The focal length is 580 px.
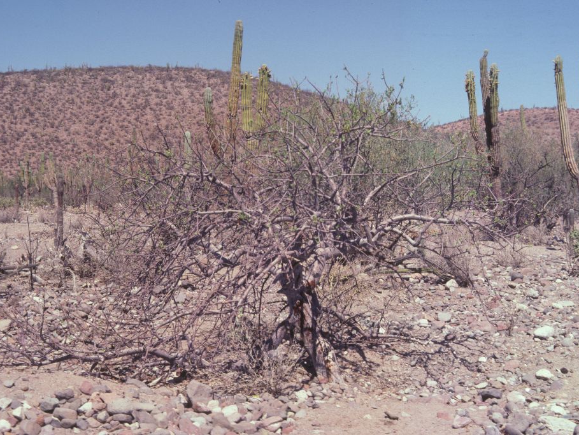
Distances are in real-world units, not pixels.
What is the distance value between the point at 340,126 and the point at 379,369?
8.25 ft

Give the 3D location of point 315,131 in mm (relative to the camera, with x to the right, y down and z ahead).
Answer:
(257, -849, 5747)

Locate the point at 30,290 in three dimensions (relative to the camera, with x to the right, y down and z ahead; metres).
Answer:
(-3.87, 1.09, 8.71)

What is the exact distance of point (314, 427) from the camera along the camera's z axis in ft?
15.3

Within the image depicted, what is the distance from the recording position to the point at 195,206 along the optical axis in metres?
5.44

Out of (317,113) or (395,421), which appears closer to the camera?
(395,421)

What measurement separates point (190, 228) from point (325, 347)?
1864 mm

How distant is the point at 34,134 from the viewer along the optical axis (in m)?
41.2

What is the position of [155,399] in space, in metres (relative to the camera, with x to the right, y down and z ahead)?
(-1.12, 1.51, 4.85)

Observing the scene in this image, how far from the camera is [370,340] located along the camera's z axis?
21.0ft

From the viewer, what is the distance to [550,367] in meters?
5.95

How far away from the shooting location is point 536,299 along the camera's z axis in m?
8.33

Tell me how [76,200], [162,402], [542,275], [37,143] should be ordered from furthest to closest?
[37,143] → [76,200] → [542,275] → [162,402]

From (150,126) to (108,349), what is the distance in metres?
37.9

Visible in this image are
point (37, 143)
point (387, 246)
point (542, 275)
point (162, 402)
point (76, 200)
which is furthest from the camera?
point (37, 143)

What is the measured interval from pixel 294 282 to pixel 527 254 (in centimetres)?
727

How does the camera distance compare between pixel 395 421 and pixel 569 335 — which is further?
pixel 569 335

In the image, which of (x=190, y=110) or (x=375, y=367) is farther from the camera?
(x=190, y=110)

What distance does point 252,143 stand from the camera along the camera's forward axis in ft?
26.3

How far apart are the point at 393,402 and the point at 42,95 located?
155 ft

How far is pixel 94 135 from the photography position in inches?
1643

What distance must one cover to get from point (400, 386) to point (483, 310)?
257 cm

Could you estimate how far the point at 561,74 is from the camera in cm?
1401
